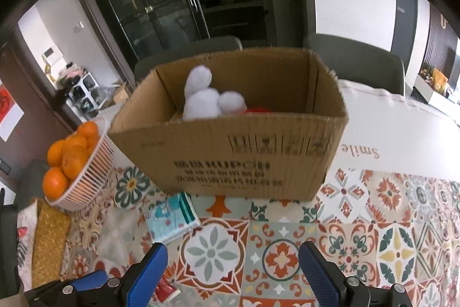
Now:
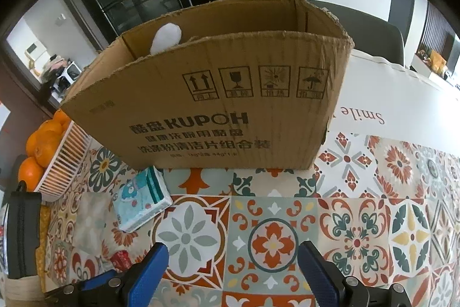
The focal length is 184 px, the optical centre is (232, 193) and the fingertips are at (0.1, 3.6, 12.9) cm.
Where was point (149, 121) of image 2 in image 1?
[192, 160]
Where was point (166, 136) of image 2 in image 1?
[202, 172]
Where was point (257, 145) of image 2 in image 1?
[273, 183]
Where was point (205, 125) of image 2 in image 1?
[237, 168]
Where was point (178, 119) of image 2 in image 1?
[217, 162]
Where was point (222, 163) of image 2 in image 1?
[242, 193]
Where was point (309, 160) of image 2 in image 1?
[312, 194]
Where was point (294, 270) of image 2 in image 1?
[297, 279]
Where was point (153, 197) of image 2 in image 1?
[185, 218]
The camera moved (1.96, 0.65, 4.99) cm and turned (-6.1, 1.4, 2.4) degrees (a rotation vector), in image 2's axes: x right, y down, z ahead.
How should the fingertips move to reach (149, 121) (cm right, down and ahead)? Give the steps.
Same point in image 1: (192, 160)
Lens distortion: too large to triangulate
Depth ≈ 13.1 cm
Right of the camera ≈ -6.8 cm
Down from the camera ≈ -5.9 cm
From the fingertips = (right, down, depth) - fingertips = (-6.8, -5.9, 13.1) - (0.1, 3.6, 12.9) = (-6.9, -9.5, 0.2) cm
Between the fingers? no
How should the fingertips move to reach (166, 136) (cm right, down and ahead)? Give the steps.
Same point in image 1: (202, 172)
Lens distortion: too large to triangulate
Depth ≈ 15.1 cm
Right of the camera ≈ -5.9 cm
Down from the camera ≈ -5.1 cm
From the fingertips = (right, down, depth) - fingertips = (-5.9, -5.1, 15.1) - (0.1, 3.6, 12.9) = (-6.0, -8.7, 2.2) cm
Between the fingers? no
